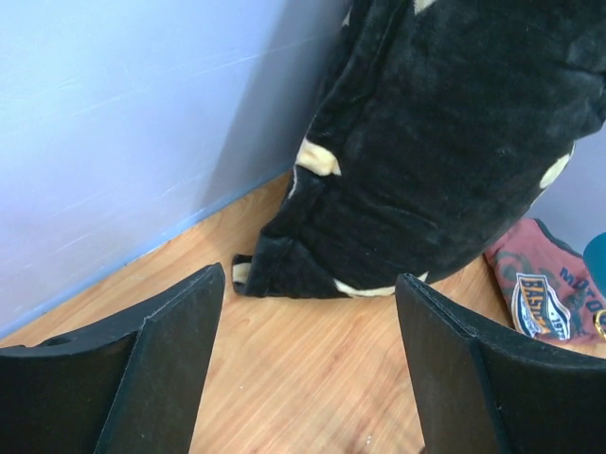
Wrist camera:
<question>Compare the depth of the point at (80, 101) and the point at (293, 280); which is closer to the camera?</question>
<answer>The point at (80, 101).</answer>
<question>Compare the depth of the point at (198, 255) and the point at (449, 245); which is closer to the camera?</question>
<answer>The point at (449, 245).</answer>
<question>Compare the depth of the point at (461, 85) and the point at (486, 255); which is closer to the camera?</question>
<answer>The point at (461, 85).</answer>
<question>please estimate depth for the point at (334, 203)
(in centimetres)</question>
<answer>40.6 cm.</answer>
